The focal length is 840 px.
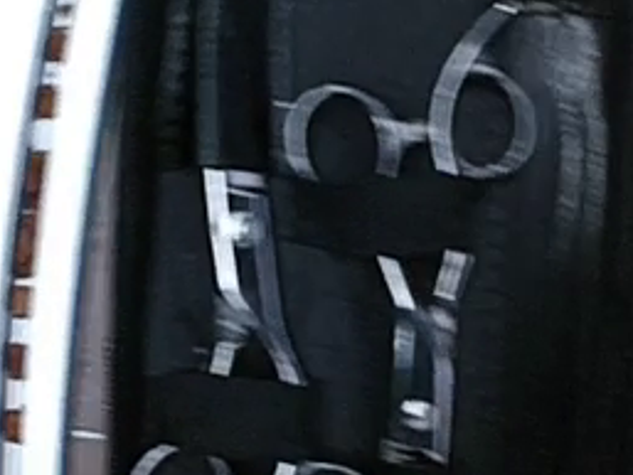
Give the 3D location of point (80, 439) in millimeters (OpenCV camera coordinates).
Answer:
(-58, 49, 193)

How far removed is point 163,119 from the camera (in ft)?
0.607

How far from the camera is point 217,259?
0.186 metres

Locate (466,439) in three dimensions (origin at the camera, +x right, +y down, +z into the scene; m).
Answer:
(0.035, 0.048, 0.191)

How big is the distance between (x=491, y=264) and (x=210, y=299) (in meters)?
0.065

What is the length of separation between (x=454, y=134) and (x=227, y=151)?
0.170ft

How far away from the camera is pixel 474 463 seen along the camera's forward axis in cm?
19.1

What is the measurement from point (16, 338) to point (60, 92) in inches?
2.38

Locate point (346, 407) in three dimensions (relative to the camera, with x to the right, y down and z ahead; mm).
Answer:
(7, 39, 190)

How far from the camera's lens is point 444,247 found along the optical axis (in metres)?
0.185

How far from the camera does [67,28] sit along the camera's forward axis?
0.195m

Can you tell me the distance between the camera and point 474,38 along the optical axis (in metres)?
0.190

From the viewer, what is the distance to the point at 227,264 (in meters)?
0.186

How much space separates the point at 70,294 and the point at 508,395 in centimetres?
10.6

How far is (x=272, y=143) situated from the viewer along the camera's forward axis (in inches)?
7.38

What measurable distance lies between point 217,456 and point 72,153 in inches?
3.06

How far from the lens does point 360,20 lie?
189 mm

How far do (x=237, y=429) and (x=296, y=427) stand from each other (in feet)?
0.043
